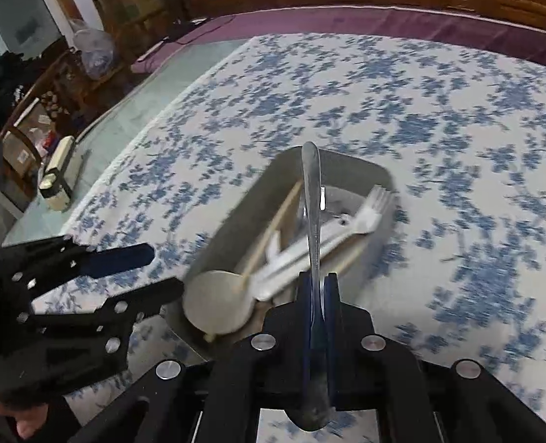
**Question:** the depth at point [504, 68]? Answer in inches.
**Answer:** Roughly 13.7 inches from the viewpoint.

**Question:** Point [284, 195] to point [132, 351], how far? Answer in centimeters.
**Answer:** Somewhere around 24.0 centimeters.

